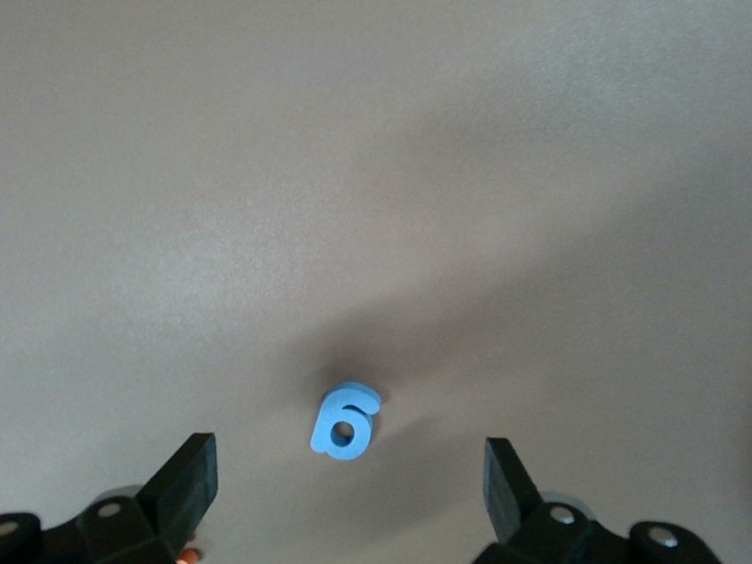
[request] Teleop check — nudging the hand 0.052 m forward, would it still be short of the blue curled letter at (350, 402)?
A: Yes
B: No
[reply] B
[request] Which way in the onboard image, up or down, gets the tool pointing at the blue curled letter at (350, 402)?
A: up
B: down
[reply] A
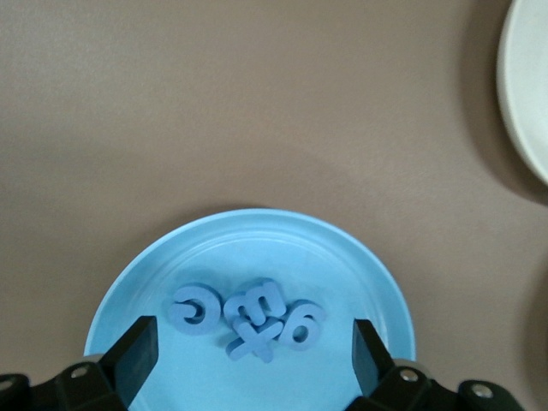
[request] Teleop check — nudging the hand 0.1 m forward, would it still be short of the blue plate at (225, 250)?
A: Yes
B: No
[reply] B
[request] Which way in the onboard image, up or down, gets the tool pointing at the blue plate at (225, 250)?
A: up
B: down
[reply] A
